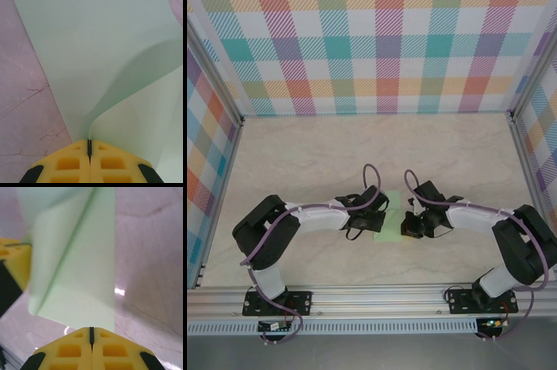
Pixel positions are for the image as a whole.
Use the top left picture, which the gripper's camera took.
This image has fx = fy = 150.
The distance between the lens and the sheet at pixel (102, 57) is 3.8 inches.
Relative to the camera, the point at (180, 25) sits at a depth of 4.1 inches.
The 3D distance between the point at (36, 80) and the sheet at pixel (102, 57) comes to 1.7 inches.
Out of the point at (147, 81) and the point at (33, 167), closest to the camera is the point at (33, 167).
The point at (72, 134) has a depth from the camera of 3.7 inches.
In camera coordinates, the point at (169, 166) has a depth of 4.2 inches.
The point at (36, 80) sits 3.5 inches from the camera.
